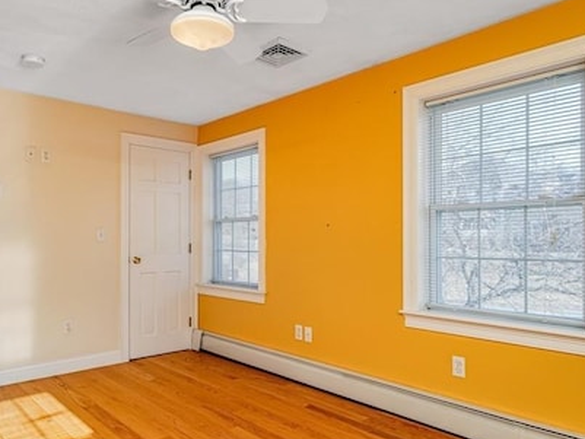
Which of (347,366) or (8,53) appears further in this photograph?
(347,366)

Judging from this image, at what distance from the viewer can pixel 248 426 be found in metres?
2.78

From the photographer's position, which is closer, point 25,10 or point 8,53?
point 25,10

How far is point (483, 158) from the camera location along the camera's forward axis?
2.90 m

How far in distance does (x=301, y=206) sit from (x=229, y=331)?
4.90ft

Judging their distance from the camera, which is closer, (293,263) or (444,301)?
(444,301)

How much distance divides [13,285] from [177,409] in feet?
5.65

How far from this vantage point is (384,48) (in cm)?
306

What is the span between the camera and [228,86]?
365 cm

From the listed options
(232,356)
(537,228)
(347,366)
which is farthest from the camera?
(232,356)

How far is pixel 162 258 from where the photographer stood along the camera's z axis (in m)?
4.46

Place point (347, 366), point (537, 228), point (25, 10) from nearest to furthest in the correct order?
point (25, 10) → point (537, 228) → point (347, 366)

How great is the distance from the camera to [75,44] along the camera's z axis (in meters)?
2.71

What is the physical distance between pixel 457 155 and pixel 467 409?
1.54 meters

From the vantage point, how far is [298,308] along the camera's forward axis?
379 cm

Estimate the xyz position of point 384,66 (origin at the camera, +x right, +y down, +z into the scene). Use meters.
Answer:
(0.61, -1.05, 3.30)

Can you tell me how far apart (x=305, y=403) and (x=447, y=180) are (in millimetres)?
1799

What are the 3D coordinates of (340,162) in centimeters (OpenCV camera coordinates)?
(34, -43, 354)

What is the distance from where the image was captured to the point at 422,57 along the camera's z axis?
3.11 meters

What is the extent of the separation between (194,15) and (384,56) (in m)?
1.66

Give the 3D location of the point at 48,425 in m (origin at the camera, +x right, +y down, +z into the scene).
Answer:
(-1.55, 1.31, 2.65)

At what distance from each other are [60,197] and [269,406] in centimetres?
246

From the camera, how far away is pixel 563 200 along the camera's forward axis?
259 centimetres
